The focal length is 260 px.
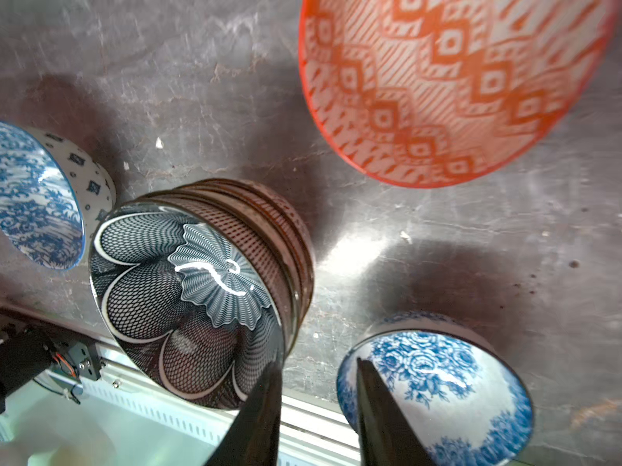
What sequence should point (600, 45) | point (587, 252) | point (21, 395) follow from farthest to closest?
point (21, 395)
point (587, 252)
point (600, 45)

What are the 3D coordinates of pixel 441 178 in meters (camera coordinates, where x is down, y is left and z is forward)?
(-0.025, -0.063, 0.125)

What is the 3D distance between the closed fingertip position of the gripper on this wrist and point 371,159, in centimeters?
9.8

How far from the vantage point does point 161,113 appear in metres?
0.219

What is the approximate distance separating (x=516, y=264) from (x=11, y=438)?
993 millimetres

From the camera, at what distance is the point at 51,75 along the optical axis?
239 mm

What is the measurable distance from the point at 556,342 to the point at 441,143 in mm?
168

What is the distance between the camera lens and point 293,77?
0.591 feet

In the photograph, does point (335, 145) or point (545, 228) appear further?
point (545, 228)

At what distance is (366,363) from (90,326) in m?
0.425

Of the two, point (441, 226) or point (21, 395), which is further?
point (21, 395)

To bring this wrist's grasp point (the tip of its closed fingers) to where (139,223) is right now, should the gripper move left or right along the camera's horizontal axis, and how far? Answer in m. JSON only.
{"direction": "left", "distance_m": 0.092}

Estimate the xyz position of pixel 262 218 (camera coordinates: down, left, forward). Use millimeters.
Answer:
(-7, 25, 133)

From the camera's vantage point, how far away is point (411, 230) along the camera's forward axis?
0.193m

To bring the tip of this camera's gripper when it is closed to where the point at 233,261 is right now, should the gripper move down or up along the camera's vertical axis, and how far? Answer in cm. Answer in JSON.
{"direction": "up", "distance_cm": 3.2}

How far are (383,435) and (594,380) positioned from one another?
0.777 ft

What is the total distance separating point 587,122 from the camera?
143mm

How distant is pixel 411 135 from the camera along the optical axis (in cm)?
15.4

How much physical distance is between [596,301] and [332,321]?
187mm

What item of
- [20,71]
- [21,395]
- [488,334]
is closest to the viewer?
[488,334]

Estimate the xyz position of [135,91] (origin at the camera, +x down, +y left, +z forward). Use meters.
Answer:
(-0.111, 0.148, 0.220)

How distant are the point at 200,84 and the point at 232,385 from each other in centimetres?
19.9

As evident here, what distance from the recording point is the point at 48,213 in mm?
264

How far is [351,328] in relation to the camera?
23.9 centimetres

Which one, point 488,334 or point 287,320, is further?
point 488,334

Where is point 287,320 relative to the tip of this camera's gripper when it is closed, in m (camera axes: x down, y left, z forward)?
(-0.012, 0.013, 0.024)

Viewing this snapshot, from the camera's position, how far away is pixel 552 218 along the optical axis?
164mm
